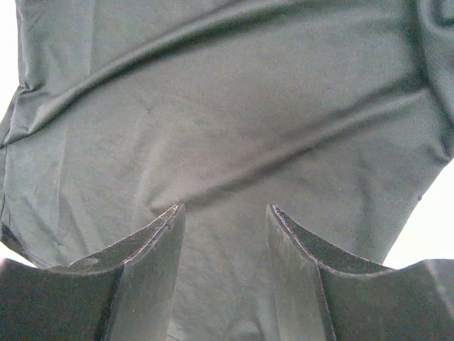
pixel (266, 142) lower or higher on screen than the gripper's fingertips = higher
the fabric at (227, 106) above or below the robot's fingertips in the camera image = above
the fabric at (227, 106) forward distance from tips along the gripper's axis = 11 centimetres
